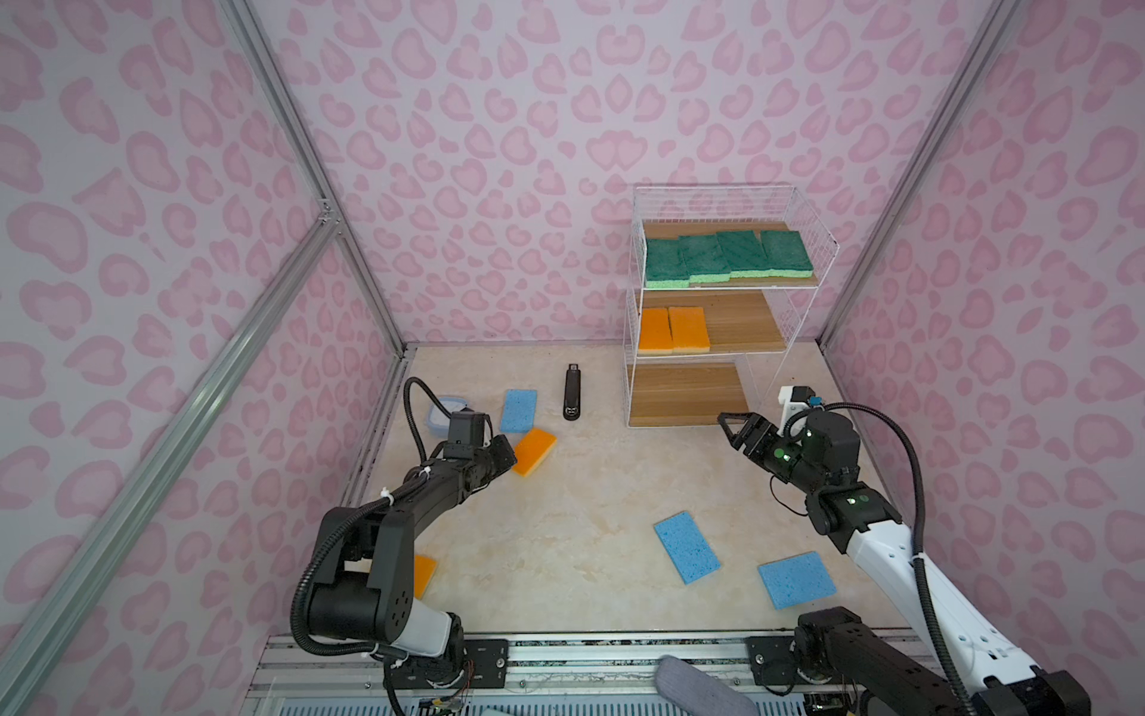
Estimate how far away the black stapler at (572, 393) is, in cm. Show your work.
Edge pixels: (572, 364), (572, 422)
Real size: about 14.9 cm
Apparent size = 422 - 364 = 58 px
Focal length: about 450 px
Depth = focal length * real size / apparent size = 450 * 14.9 / 58 = 115.6 cm
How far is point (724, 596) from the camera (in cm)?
82.3
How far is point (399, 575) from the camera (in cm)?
45.7
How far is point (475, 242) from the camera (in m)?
1.032
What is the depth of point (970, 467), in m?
0.819
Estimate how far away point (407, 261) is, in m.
1.066
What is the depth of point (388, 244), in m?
1.029
